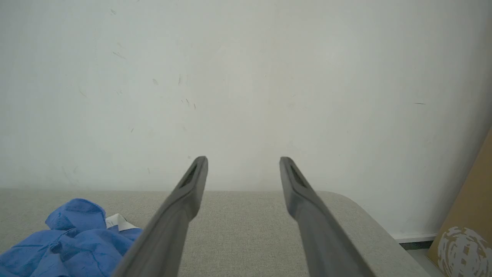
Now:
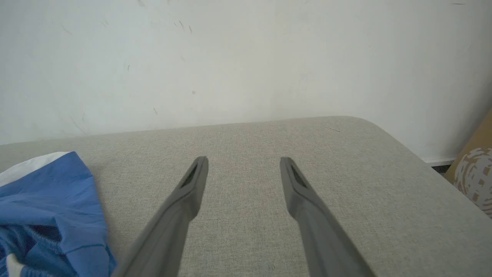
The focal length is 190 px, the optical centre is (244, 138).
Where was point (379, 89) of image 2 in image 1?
[359, 166]
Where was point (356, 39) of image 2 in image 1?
[336, 124]
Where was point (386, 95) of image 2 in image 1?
[366, 172]
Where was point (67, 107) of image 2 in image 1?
[63, 158]
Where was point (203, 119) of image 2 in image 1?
hidden
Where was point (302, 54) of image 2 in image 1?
[290, 133]
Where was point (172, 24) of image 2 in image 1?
[179, 99]
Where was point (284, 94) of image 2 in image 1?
[273, 165]
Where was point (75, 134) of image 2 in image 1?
[63, 185]
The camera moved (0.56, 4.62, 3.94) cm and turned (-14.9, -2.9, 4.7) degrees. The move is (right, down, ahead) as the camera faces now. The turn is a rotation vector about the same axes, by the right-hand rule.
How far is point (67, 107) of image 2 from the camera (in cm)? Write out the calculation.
In image 1: (63, 158)
Lens distortion: too large to triangulate
Estimated depth: about 54.6 cm
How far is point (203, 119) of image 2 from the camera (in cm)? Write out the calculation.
In image 1: hidden, so can't triangulate
Estimated depth: about 57.9 cm
